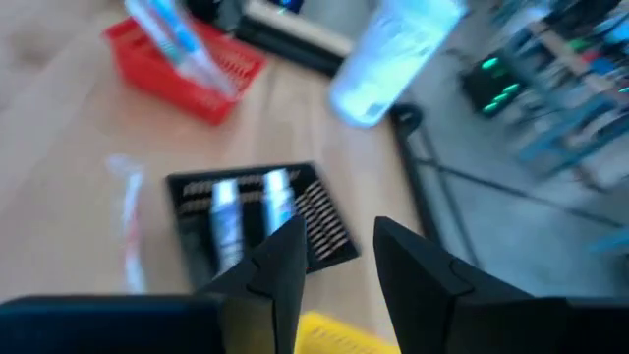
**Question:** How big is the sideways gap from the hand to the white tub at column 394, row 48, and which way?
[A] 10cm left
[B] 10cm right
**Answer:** B

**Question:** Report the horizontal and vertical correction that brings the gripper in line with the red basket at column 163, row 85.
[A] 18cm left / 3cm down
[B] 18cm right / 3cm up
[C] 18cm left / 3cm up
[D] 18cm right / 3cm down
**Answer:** C

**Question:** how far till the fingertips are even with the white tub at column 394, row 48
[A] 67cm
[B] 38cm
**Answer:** B

